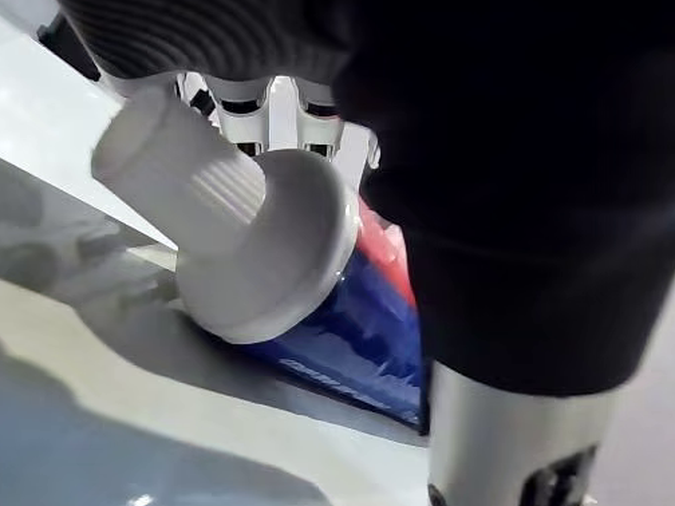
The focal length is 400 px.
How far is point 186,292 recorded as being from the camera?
3.97 inches

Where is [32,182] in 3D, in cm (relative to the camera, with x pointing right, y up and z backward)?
(-9.5, 2.2, -12.5)

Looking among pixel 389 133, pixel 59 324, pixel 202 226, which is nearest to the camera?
pixel 389 133

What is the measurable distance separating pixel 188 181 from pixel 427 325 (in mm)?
59

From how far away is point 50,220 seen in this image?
0.13 meters

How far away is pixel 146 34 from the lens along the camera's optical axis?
6.1 cm

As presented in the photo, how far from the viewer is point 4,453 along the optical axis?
0.08 meters

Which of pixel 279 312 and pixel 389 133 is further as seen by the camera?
pixel 279 312

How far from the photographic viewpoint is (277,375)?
0.368 ft

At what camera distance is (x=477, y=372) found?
0.06 metres

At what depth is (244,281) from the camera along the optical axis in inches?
3.81

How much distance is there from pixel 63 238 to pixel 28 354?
3.7 centimetres

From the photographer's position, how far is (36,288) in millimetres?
126

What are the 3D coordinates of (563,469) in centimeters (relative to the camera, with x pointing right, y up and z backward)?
(3.5, -3.4, -6.3)

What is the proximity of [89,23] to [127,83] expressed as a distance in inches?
0.73

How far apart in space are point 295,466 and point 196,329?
5.1cm

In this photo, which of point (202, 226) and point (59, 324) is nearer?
point (202, 226)

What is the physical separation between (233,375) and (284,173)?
57 mm

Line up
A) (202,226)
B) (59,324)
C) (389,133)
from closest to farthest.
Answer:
(389,133)
(202,226)
(59,324)

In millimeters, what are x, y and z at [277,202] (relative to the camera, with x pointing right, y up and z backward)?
(-15, 12, -98)

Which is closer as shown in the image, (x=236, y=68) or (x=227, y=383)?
(x=236, y=68)

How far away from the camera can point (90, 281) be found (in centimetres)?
13.4
